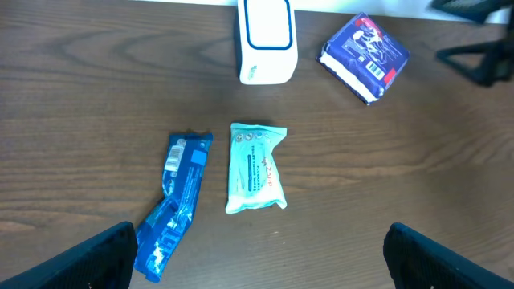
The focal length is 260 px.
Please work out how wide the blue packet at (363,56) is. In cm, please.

12.6 cm

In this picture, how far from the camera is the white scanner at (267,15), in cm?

38.6 cm

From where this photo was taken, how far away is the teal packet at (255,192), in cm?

34.2 cm

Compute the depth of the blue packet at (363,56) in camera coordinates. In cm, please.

44.1 cm

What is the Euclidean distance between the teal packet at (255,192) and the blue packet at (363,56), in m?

0.296 m

